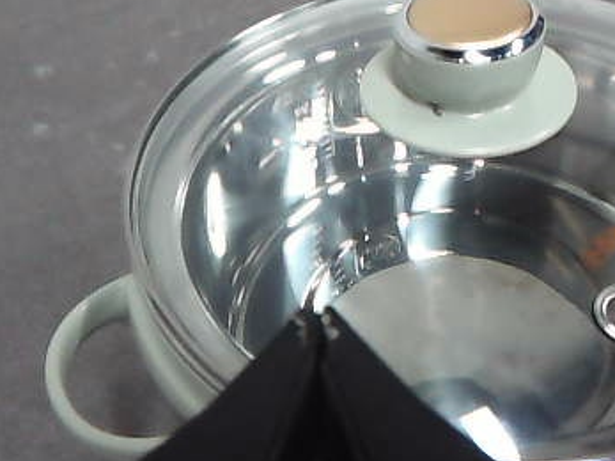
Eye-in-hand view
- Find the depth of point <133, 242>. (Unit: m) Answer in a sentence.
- Seen from the camera, point <133, 242> lies at a depth of 0.266 m.
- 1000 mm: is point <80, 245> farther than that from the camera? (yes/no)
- No
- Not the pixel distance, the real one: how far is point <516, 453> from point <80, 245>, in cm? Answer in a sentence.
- The estimated distance from point <80, 245> to point <516, 453> is 31.9 cm.
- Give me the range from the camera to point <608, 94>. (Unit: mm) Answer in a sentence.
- Looking through the camera, point <608, 94> is about 295 mm away.
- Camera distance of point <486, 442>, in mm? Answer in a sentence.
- Point <486, 442> has a depth from the camera of 280 mm.
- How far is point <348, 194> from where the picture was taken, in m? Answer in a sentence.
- The camera sees point <348, 194> at a depth of 0.331 m.
